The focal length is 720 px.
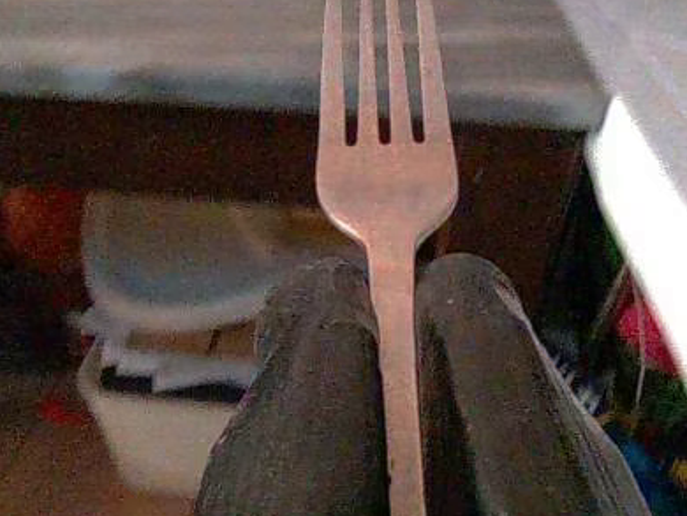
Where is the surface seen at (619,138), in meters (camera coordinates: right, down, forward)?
(0.131, -0.057, 0.339)

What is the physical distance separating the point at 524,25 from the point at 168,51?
0.709 feet

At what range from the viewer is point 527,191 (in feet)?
1.309

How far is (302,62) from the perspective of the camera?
0.379 m

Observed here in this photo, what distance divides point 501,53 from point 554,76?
3.9 cm

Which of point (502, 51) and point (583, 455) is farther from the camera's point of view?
point (502, 51)

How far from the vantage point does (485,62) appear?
1.272ft

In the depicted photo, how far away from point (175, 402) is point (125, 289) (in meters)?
0.151

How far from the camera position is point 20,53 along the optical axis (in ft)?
1.253

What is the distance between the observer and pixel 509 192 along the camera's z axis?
1.319 feet

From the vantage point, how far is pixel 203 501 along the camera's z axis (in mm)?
62

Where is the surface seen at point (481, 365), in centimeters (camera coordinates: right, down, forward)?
(1.4, 1.1, 7.0)

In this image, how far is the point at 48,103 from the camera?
384mm

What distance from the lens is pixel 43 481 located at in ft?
3.107

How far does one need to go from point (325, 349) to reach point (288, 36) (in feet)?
1.195

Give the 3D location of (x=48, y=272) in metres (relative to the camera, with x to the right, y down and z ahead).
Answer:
(-0.422, 0.020, 1.012)

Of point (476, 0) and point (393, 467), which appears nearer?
point (393, 467)

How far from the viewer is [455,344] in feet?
0.245

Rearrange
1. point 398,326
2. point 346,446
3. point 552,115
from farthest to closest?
point 552,115 > point 398,326 > point 346,446

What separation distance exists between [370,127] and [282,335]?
0.059 metres

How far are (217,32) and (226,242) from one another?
0.542 metres

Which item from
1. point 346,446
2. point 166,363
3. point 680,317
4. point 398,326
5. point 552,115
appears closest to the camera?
point 346,446

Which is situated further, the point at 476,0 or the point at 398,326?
the point at 476,0
